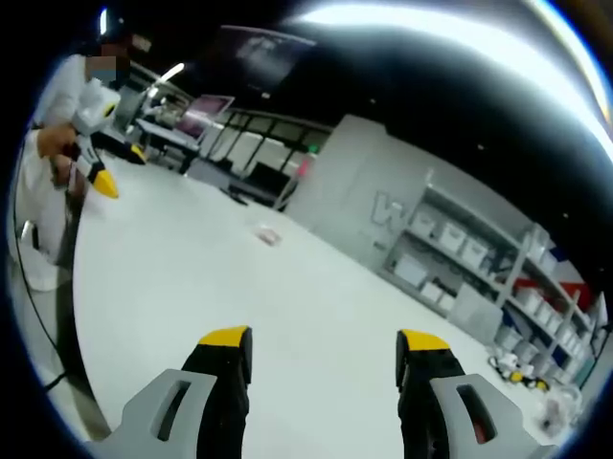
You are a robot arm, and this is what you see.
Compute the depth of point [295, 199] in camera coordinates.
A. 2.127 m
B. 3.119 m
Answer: B
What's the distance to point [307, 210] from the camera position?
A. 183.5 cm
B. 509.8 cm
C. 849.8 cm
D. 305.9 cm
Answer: D
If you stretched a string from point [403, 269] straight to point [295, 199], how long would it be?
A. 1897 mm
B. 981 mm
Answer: A
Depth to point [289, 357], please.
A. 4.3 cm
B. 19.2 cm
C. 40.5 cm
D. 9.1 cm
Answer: B
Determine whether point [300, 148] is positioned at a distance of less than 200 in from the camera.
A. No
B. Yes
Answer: B
